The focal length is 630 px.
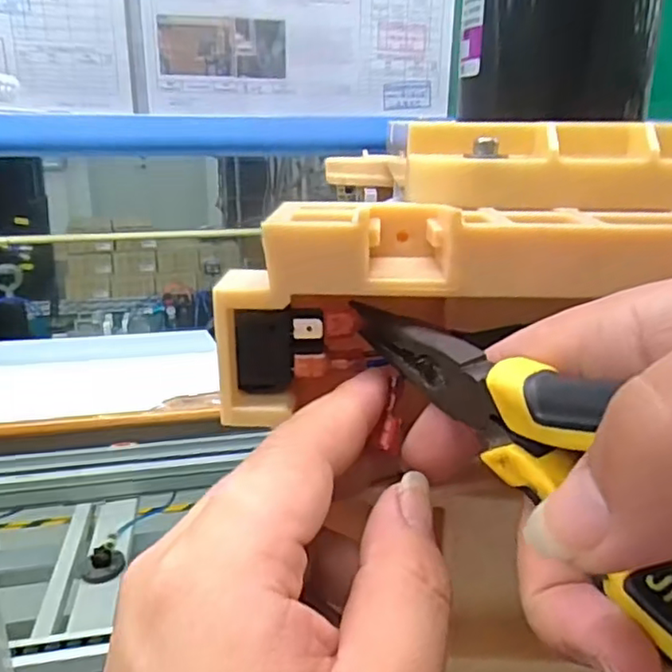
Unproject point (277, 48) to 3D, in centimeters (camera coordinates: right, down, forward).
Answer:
(-5.5, -26.8, 59.2)

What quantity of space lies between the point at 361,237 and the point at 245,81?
1.576 feet

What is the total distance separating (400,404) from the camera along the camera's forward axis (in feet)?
0.639

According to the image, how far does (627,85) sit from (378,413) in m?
0.207

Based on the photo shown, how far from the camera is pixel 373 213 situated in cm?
19.8

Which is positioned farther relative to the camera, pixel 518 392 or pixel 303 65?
pixel 303 65

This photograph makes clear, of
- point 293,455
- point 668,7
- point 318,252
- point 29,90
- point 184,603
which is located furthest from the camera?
point 668,7

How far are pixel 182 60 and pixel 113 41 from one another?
0.200 ft

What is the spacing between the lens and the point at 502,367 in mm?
153

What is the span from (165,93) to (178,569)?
0.541 meters

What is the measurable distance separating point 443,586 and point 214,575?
0.056 m

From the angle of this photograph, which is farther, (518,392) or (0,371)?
(0,371)

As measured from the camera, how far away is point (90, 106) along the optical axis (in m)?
0.582

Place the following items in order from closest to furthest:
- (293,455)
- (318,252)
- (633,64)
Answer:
(293,455) → (318,252) → (633,64)

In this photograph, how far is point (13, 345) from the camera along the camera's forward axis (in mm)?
918

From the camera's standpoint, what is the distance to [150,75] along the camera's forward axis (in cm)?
57.7

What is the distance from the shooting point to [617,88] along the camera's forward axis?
0.288m

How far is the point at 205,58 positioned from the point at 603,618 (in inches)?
22.61

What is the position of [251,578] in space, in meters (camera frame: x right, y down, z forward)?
(-0.018, 0.051, 0.135)

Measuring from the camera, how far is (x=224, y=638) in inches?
5.01

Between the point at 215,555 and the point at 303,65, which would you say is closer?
the point at 215,555

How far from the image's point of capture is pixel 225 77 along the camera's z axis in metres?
0.589

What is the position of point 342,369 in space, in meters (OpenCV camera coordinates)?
(0.002, 0.010, 0.201)
